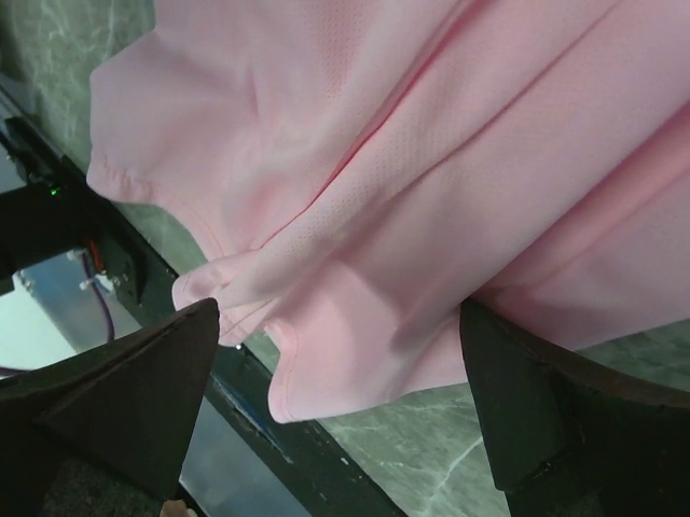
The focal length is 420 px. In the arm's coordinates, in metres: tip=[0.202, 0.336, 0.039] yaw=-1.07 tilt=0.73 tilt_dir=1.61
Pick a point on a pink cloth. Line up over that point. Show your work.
Pink cloth: pixel (370, 162)
Where the gripper would land: (353, 297)
Offset right in the image: about 0.009 m
Offset up in the image: about 0.054 m
Image right, in the arm's axes = (cos(yaw), sin(yaw)) = (cos(-1.07), sin(-1.07)) = (0.480, -0.877)
Image up, in the arm's axes = (-sin(yaw), cos(yaw)) = (0.877, 0.480)
Move = offset right * image right + offset up * image up = 0.009 * (0.480, -0.877) + 0.054 * (0.877, 0.480) = (0.052, 0.018) m
Goal = tip + move = (0.202, 0.336) + (0.052, 0.018) = (0.254, 0.354) m
Distance to move = sqrt(0.052^2 + 0.018^2) = 0.055 m
Lined up already (within 0.02 m)? 0.055 >= 0.02, so no
